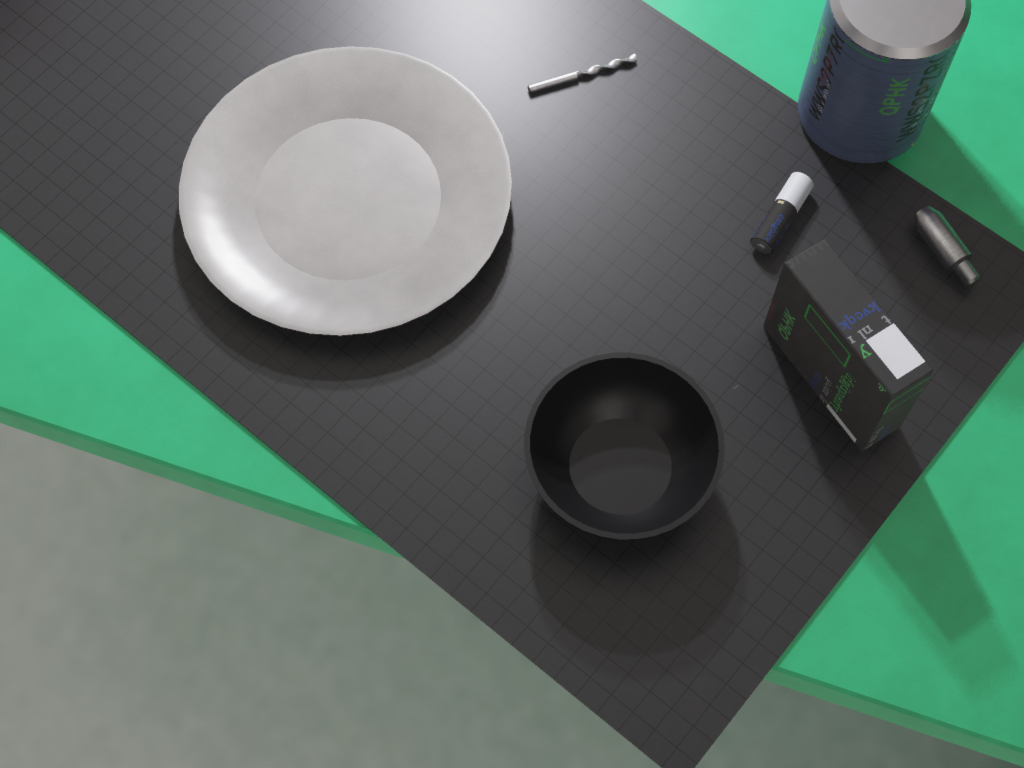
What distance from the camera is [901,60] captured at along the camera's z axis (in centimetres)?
80.0

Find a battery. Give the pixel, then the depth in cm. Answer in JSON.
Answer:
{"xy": [782, 213], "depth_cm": 86.8}

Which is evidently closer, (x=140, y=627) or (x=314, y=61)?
(x=314, y=61)

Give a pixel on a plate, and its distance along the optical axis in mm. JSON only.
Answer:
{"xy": [345, 190], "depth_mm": 887}

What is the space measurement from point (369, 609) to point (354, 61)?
2.879 ft

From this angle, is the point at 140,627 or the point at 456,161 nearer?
the point at 456,161

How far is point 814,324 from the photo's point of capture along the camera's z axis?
31.24 inches

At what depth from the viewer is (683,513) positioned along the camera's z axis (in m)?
0.79

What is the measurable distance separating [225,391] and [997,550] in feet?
1.37

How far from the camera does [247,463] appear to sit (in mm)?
827

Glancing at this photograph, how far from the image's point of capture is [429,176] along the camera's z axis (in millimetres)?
890

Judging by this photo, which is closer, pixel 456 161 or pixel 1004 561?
pixel 1004 561

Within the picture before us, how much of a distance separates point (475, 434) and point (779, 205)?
0.21 m

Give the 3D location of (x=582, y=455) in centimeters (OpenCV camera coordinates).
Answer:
(3.7, 3.8, 82.2)

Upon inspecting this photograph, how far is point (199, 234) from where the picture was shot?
0.86 m

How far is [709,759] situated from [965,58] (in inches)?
35.25

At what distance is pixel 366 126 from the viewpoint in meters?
0.90

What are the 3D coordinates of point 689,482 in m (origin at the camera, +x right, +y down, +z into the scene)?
(0.092, 0.051, 0.807)

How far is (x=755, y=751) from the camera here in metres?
1.61
